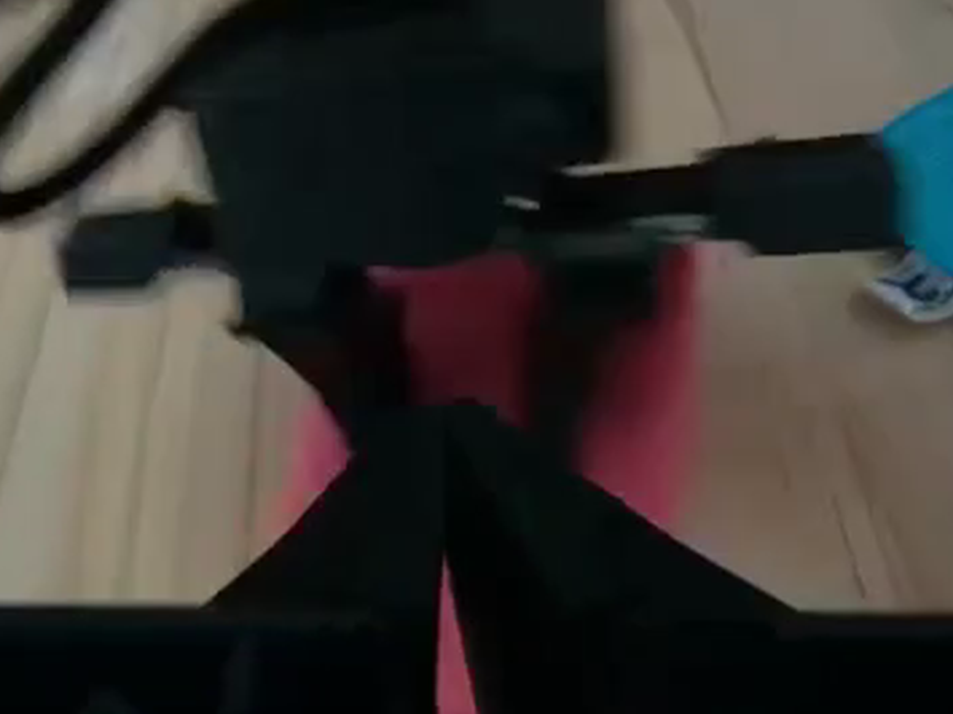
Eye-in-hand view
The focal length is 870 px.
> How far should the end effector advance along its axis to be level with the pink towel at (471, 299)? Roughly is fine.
approx. 0.15 metres
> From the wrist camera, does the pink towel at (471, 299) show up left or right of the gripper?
right
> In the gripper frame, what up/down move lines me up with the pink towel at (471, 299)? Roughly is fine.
0.04 metres down
